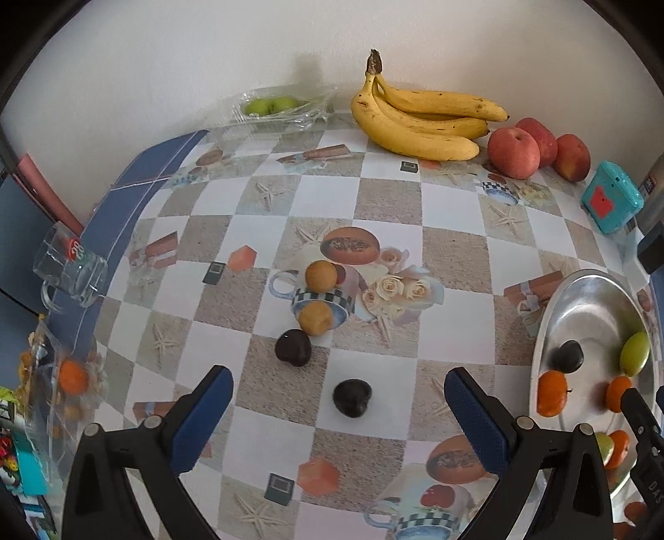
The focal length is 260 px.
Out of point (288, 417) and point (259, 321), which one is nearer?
point (288, 417)

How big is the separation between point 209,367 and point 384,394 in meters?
0.144

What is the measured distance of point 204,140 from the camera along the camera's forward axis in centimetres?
36.7

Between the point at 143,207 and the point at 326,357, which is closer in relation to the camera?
the point at 326,357

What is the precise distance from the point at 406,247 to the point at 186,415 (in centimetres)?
20.5

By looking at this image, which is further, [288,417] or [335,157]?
[335,157]

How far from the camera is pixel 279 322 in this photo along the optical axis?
20.3 cm

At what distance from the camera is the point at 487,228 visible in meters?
0.218

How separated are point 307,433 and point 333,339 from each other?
7.4 centimetres

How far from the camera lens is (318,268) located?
19.6cm

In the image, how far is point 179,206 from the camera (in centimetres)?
27.7

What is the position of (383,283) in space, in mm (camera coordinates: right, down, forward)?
(39, -7, 207)

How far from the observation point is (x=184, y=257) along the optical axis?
0.244 m

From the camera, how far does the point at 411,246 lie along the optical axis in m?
0.219

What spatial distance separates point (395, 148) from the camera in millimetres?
265

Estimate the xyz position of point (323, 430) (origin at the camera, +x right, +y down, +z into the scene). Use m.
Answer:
(-0.010, 0.099, 0.163)

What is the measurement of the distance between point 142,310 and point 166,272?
5.2 cm
